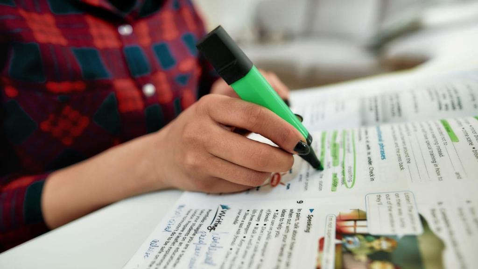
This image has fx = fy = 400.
Of the spot at (44,127) and the black marker cap @ (224,55), which one is farther from the camera?
spot at (44,127)
How far from the camera would you say the green pen barrel @ (265,98) is, in millimeters? Leave out the unit.
291
Next, the distance between the green pen barrel @ (265,98) and the black marker cap @ (224,55). (in millimeters) Leave out the unit.
44
Which of the spot at (158,175) and the spot at (244,81) is the camera farther from?
spot at (158,175)
The green highlighter @ (249,81) is less than 200 mm from camera, true?
No
Where along the depth axis is the spot at (94,201), counting from the camera, in millimeters? Leave out the unit.
376
